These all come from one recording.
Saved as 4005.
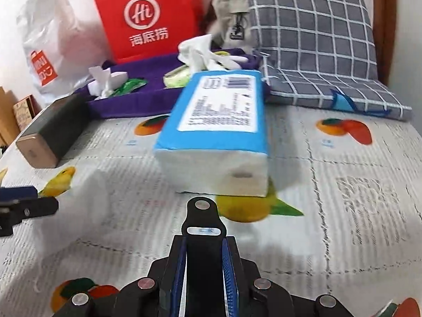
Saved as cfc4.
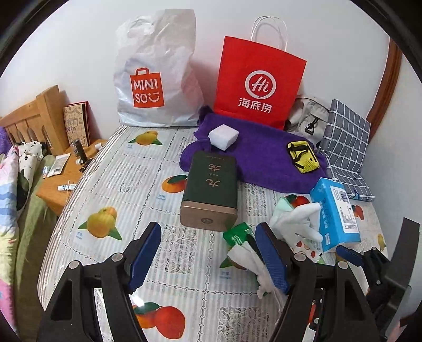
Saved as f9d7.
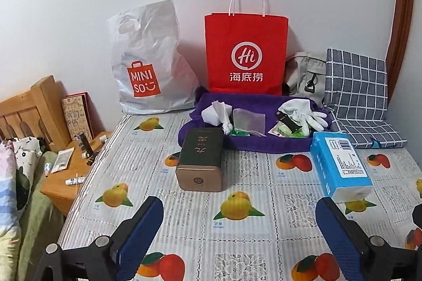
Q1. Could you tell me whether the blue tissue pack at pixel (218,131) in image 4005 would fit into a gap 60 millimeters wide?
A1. No.

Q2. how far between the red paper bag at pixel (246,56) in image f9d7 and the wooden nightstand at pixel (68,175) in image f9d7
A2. 775 millimeters.

